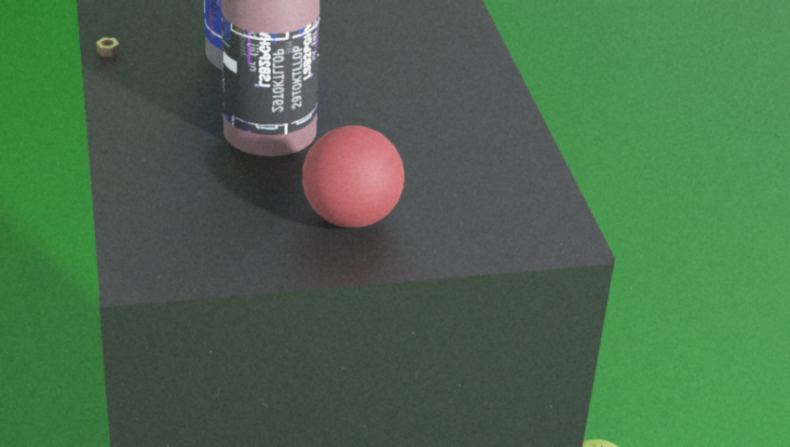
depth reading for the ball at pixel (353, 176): 828 mm.
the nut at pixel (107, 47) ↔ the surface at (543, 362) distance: 354 mm.
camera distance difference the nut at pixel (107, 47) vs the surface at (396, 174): 158 mm.
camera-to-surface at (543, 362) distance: 885 mm.
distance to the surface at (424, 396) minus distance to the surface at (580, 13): -1743 mm.
